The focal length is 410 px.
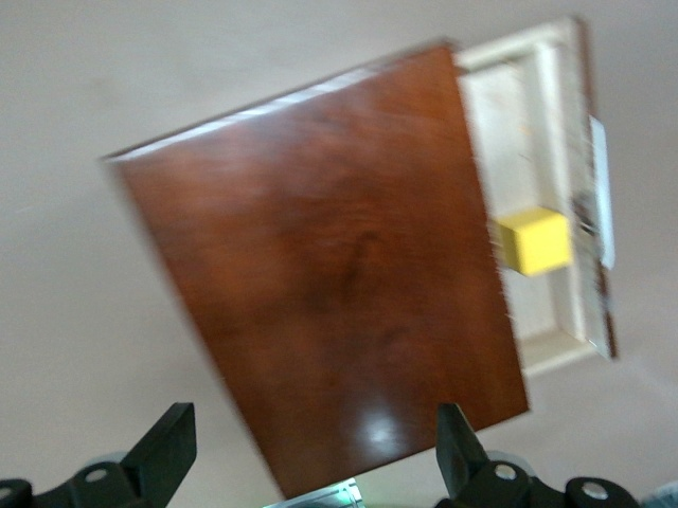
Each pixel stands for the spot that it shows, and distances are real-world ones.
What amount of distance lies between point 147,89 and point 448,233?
14.54 inches

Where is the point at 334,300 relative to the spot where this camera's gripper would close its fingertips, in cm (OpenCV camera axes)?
(0.4, -2.9, 16.9)

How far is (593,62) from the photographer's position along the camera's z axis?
0.50 meters

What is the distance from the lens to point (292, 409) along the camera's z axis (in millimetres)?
361

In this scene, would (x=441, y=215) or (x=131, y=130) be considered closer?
(x=441, y=215)

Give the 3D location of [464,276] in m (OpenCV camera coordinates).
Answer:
(0.101, 0.015, 0.341)

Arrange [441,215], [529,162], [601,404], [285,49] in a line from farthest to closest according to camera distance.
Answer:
[601,404] > [285,49] > [529,162] > [441,215]

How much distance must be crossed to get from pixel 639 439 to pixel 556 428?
167 mm

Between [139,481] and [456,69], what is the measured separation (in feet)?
0.98

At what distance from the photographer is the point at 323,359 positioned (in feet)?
1.15

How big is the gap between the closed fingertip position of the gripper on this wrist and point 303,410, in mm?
213

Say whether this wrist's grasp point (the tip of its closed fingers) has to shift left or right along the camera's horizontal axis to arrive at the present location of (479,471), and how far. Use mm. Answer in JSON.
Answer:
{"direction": "right", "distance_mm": 47}

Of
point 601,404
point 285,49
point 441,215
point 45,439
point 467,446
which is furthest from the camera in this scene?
point 601,404

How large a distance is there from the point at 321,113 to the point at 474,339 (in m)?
0.23

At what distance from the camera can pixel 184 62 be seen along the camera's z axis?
452 millimetres

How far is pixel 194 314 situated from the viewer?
323 millimetres

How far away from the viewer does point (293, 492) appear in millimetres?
391

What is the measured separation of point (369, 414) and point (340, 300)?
11.8 cm

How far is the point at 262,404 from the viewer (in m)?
0.36

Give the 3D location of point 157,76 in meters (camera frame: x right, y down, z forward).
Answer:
(-0.205, -0.202, 0.452)

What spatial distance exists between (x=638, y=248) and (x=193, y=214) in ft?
2.01

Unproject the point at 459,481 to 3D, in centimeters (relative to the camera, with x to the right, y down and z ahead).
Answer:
(3.4, 6.5, 11.9)

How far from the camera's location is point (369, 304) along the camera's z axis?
338 mm

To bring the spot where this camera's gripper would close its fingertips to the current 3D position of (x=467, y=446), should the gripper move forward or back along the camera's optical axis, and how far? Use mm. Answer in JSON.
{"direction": "back", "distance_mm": 46}

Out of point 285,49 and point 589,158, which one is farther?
point 285,49

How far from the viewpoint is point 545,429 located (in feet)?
2.23

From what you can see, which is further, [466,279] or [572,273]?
[572,273]
